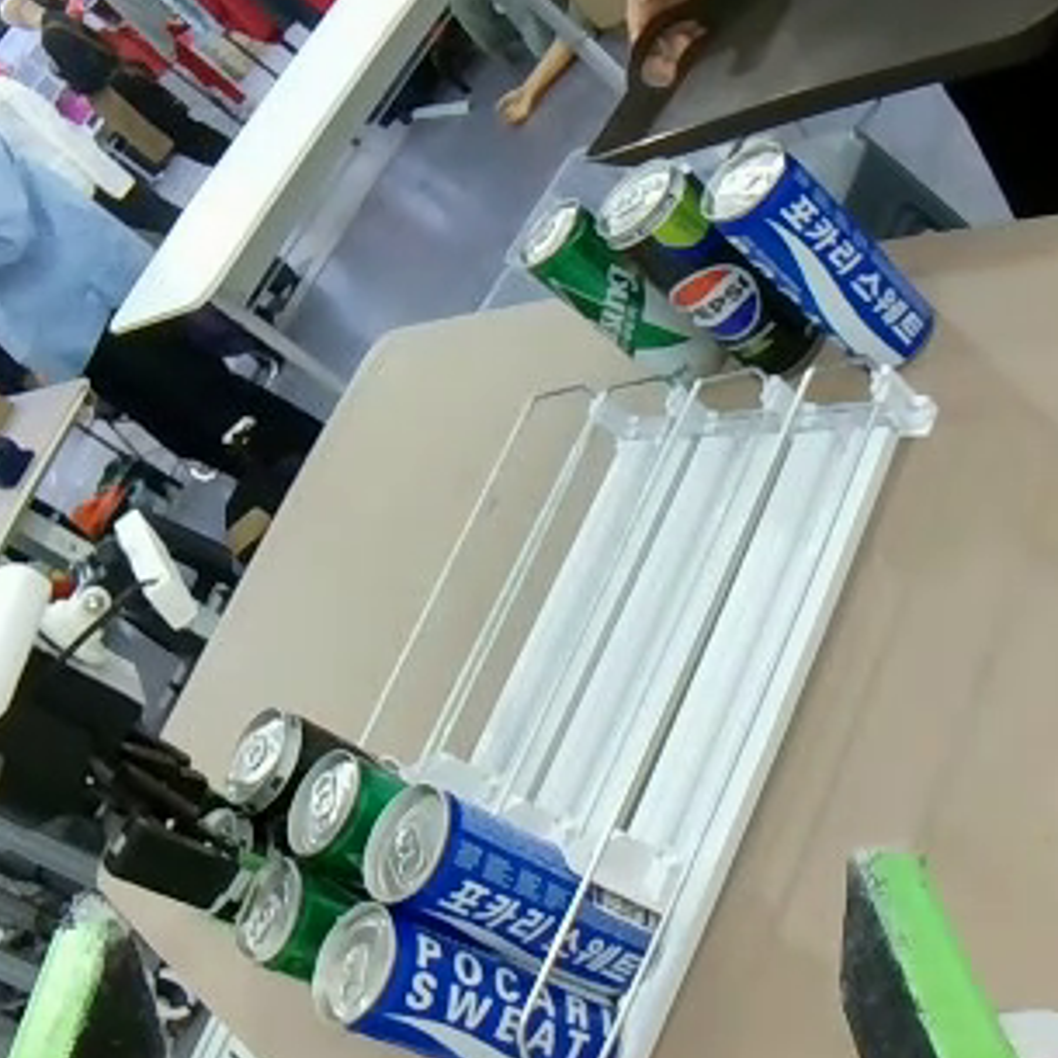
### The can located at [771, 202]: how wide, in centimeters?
I'd estimate 5.0cm.

